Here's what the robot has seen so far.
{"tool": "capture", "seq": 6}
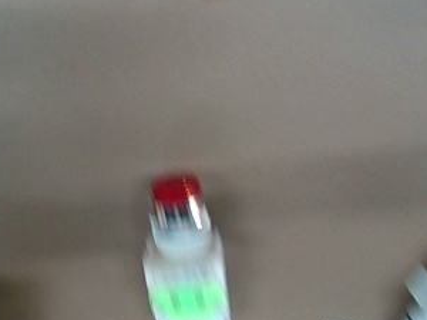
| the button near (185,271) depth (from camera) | 0.263 m |
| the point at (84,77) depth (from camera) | 0.257 m |
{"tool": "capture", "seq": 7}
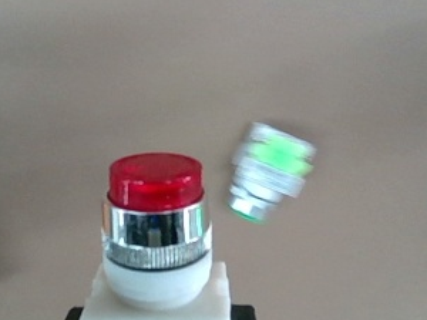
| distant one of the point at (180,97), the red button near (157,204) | the point at (180,97) |
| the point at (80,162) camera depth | 0.382 m |
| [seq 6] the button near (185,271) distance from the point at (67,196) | 0.071 m |
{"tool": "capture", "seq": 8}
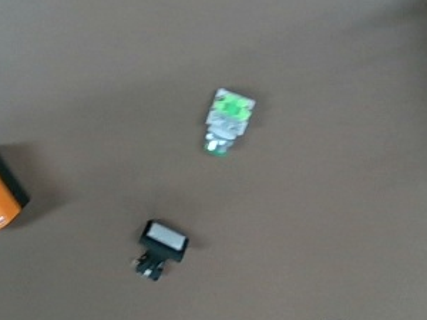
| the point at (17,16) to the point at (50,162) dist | 0.159 m |
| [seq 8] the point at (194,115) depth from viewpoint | 0.574 m |
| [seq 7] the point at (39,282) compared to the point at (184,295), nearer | the point at (184,295) |
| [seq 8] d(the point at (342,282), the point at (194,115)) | 0.250 m |
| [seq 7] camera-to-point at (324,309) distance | 0.443 m |
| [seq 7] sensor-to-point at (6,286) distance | 0.417 m |
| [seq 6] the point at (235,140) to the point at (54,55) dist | 0.094 m |
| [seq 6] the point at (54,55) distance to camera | 0.253 m |
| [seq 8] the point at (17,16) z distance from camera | 0.550 m |
